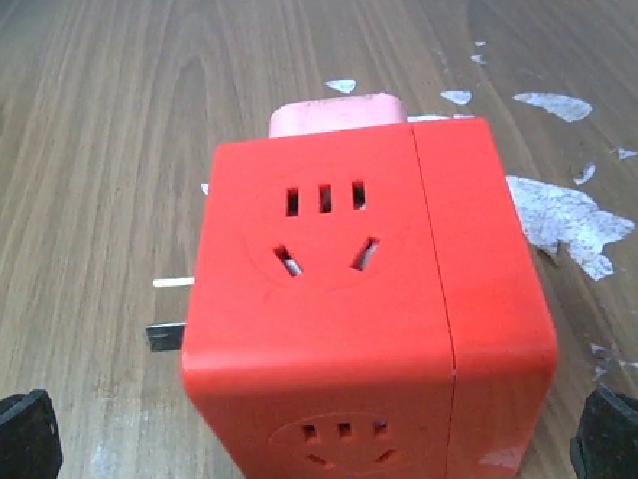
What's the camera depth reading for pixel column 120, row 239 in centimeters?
19.2
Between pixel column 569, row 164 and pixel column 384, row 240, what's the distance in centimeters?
11.5
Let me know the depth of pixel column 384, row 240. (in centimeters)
9.9
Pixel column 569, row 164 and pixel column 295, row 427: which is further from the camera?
pixel column 569, row 164
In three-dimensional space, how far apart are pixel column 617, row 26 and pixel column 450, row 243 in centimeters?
19.1
